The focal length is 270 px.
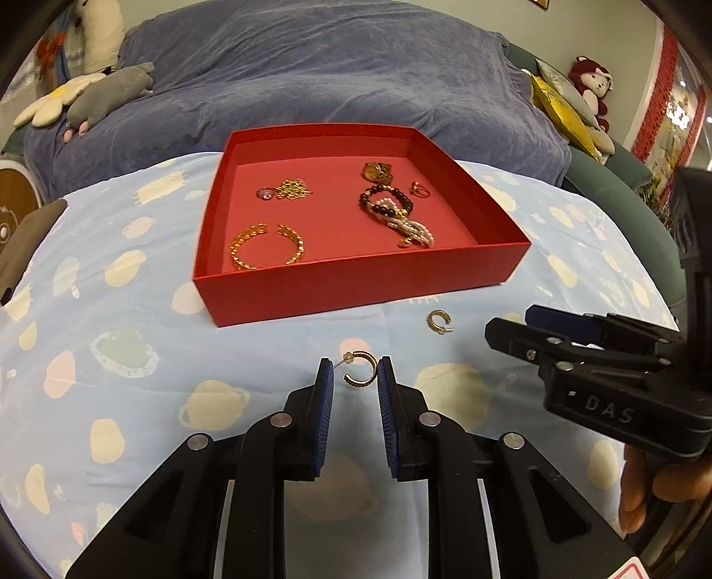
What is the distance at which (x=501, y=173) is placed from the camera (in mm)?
401

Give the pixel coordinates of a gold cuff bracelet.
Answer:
(267,247)

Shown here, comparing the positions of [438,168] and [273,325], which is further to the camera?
[438,168]

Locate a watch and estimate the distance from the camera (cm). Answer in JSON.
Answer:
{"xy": [377, 172], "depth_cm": 29.0}

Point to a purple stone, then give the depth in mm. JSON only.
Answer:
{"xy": [265, 193], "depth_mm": 258}

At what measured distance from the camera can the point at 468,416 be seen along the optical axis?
0.499 feet

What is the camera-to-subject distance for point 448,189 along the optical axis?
0.282 meters

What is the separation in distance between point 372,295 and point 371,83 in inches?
35.09

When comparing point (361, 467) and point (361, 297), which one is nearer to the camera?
point (361, 467)

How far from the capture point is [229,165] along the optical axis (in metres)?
0.253

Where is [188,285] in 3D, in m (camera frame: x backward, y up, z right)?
(-0.183, 0.011, -0.130)

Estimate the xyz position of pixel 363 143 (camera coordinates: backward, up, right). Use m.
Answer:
(-0.323, 0.205, 0.007)

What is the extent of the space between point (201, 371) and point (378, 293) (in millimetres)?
127

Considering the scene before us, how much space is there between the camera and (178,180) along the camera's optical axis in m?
0.266

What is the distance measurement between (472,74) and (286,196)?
127.0 centimetres

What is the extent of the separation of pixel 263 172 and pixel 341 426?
0.285 metres

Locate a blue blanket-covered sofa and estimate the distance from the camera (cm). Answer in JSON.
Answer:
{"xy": [312, 89], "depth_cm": 62.2}

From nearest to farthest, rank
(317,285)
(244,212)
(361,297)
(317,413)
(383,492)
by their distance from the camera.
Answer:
(317,413)
(383,492)
(317,285)
(361,297)
(244,212)

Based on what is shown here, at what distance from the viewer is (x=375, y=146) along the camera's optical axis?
328 millimetres

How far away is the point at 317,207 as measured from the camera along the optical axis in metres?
0.257

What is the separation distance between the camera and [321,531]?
0.103 metres

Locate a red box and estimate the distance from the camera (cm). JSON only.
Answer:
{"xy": [356, 290], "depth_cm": 17.8}

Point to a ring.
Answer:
[419, 189]
